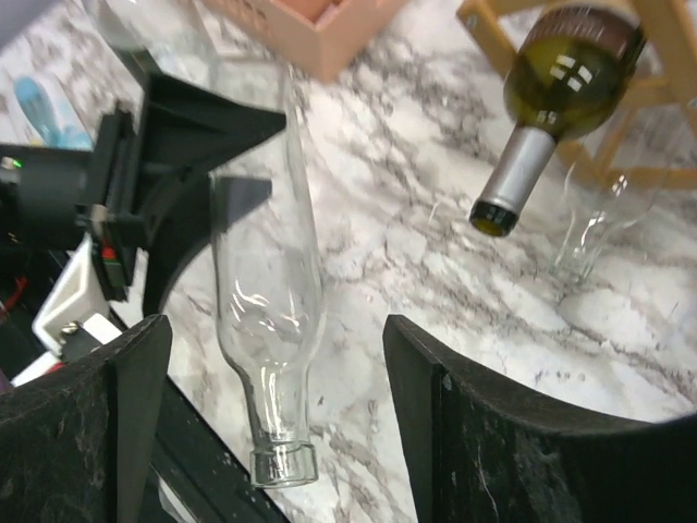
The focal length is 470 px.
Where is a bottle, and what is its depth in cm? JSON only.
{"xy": [573, 68], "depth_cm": 29.3}
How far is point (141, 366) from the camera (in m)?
0.120
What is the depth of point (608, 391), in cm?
40.6
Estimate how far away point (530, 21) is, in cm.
34.8
